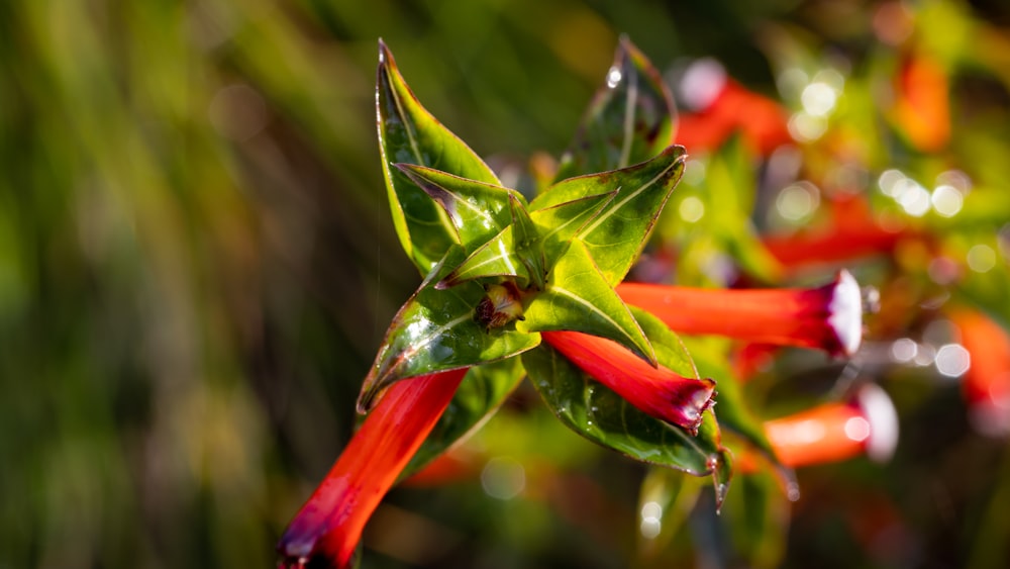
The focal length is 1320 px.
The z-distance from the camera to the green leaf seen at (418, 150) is 98mm.
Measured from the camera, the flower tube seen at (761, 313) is 105mm away.
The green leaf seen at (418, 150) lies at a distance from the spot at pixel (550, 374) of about 20mm.
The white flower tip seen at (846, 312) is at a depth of 104mm.
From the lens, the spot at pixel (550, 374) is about 100mm away.
